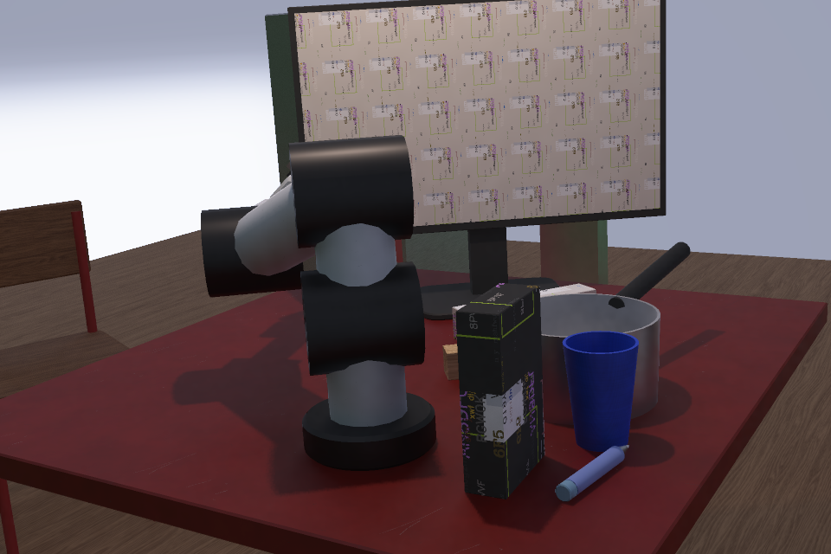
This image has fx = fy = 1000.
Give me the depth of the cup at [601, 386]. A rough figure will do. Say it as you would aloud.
Nine hundred thirty-eight millimetres.
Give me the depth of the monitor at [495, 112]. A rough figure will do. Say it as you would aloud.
One thousand four hundred forty-five millimetres.
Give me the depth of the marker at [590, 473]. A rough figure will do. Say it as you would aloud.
Eight hundred eighty-seven millimetres.
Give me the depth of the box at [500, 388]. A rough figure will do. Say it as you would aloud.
Eight hundred fifty-two millimetres.
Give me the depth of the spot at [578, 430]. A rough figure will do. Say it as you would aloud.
Nine hundred seventy-one millimetres.
